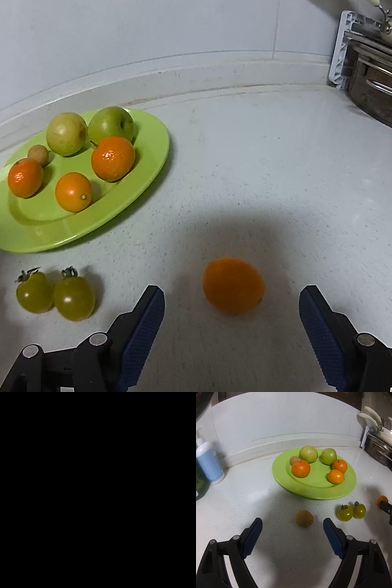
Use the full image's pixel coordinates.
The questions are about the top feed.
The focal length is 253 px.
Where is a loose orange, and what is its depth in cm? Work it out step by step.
Pixel: (233, 285)
Edge pixels: (202, 286), (265, 286)
Apparent span = 265 − 202 = 63 px
Actual span ≈ 3.6 cm
Distance from the camera = focal length × actual span / apparent span = 253 × 3.6 / 63 = 14.5 cm
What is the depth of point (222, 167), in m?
0.236
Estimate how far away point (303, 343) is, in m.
0.135
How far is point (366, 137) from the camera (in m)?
0.302
